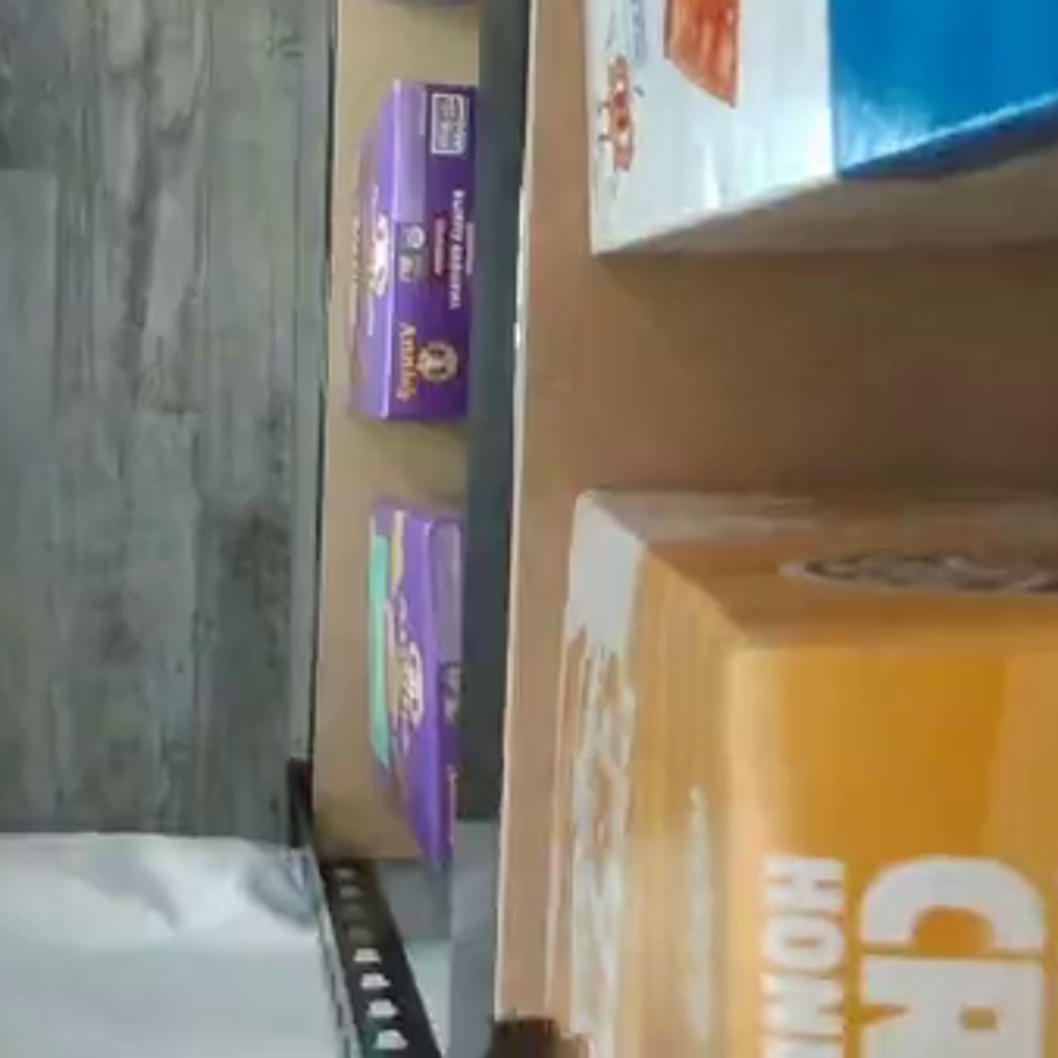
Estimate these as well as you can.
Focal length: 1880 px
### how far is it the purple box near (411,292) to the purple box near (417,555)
112 millimetres or so.

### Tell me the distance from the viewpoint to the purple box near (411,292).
768 millimetres or so.

